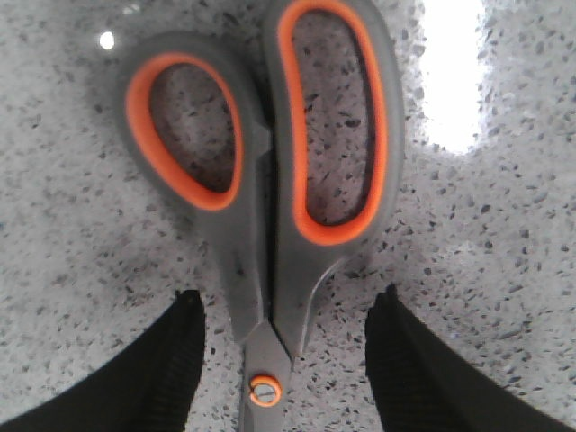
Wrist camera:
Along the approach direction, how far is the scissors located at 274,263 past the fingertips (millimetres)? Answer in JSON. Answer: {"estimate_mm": 18}
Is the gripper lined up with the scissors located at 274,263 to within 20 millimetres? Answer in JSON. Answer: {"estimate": true}
